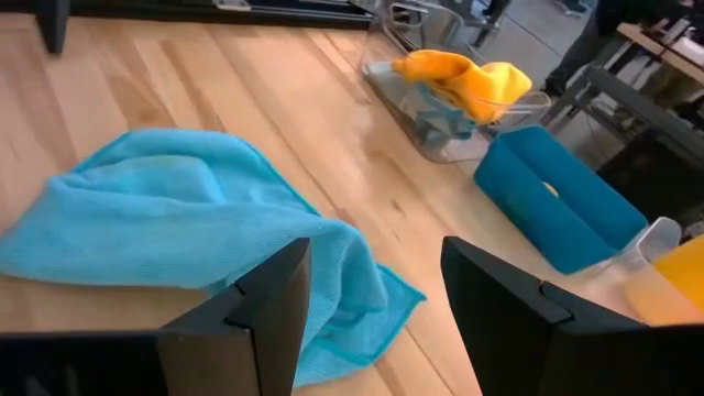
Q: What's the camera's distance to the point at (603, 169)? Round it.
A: 242 cm.
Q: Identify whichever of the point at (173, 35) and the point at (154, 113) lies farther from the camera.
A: The point at (173, 35).
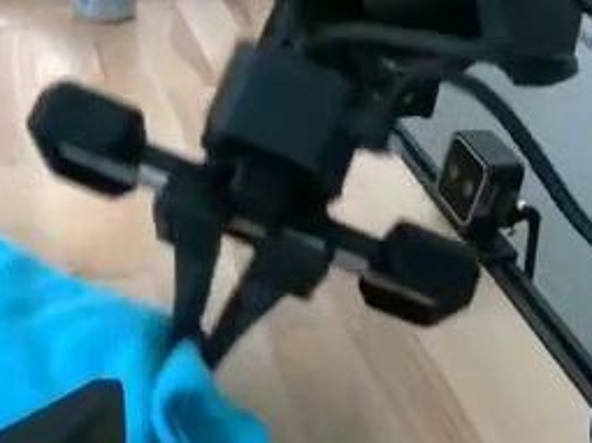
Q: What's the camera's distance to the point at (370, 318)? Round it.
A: 40 cm.
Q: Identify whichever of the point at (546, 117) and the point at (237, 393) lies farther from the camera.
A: The point at (546, 117).
